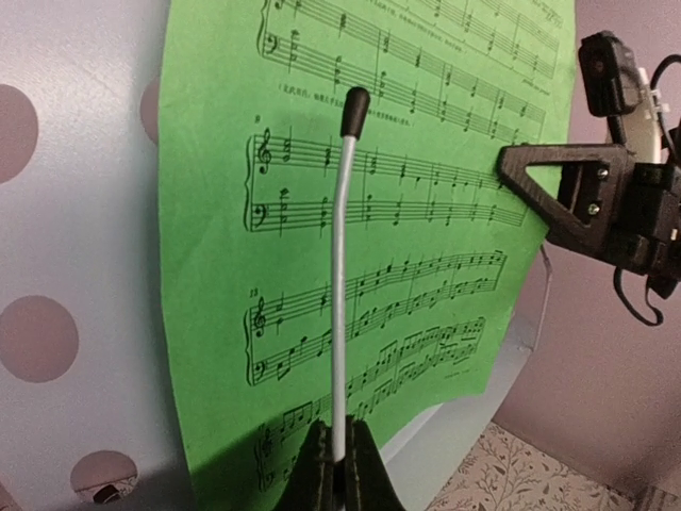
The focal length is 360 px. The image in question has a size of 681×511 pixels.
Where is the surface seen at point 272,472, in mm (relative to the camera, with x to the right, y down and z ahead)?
(-25, 85, 121)

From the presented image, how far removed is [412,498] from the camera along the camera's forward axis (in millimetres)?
167

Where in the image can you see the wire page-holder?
(339, 298)

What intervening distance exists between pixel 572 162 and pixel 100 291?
8.53 inches

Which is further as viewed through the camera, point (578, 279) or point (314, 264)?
point (578, 279)

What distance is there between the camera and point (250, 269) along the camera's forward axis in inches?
3.74

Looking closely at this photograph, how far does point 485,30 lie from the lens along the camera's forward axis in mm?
132

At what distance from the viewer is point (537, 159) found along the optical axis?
0.539 feet

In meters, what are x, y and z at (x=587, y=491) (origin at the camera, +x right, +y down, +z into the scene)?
(0.501, 0.481, 0.494)

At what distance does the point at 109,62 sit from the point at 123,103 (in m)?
0.01

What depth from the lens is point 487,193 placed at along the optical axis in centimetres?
16.8

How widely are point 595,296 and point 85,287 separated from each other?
0.73m

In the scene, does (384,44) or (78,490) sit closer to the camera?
(78,490)

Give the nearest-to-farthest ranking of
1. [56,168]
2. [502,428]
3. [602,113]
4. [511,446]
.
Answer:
[56,168] → [602,113] → [511,446] → [502,428]

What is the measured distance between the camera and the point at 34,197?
2.37 inches

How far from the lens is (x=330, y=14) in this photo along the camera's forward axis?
9.4 centimetres

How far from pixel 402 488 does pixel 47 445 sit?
17.9 cm

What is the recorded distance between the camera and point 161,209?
7.9 centimetres
